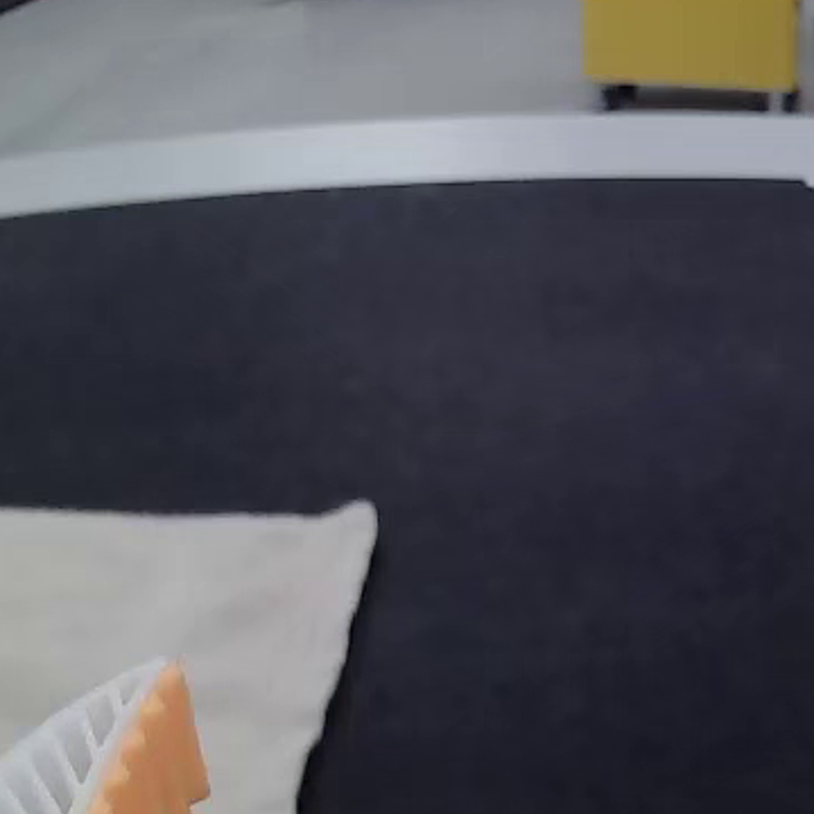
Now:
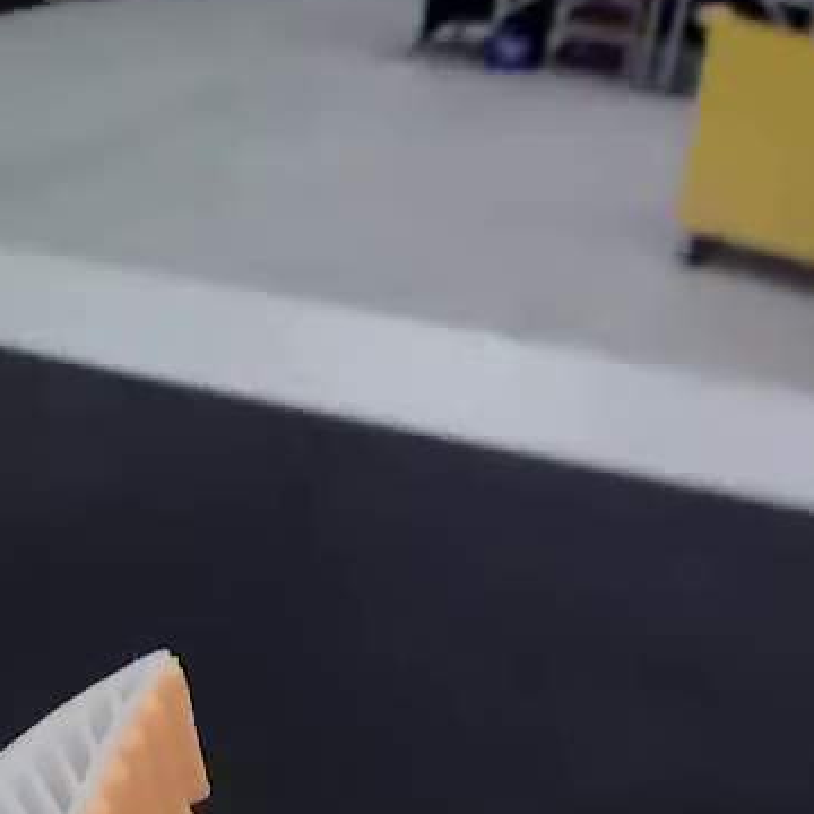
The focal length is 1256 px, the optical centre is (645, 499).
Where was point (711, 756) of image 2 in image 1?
[683, 359]
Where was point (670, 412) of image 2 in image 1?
[590, 137]
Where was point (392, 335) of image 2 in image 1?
[306, 135]
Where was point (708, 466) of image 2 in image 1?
[636, 166]
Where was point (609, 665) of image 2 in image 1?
[564, 310]
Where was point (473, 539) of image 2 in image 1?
[410, 248]
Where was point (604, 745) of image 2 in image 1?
[570, 367]
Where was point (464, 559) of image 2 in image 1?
[403, 262]
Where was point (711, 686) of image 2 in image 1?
[671, 309]
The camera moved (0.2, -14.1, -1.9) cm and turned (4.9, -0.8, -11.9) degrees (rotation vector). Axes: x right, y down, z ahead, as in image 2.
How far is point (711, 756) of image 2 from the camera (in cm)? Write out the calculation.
Same point in image 1: (683, 359)
Lens distortion: small
Corrected for the turn = (683, 359) rotated by (-4.9, 0.8, 11.9) degrees = (717, 479)
Shift in y = 479 - 756 = -277 px
Pixels from centre = 479 - 499 = -20 px
Depth = (focal length × move down - pixels from centre × move ahead) / shift = (1256 × (-14.1) - (-20) × (-1.9)) / (-277) = (-17709.6 - 38) / (-277) = -17747.6 / (-277) = 64.1 cm
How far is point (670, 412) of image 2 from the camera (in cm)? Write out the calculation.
Same point in image 1: (590, 137)
Lens distortion: too large to triangulate
Estimated depth ≈ 102.4 cm
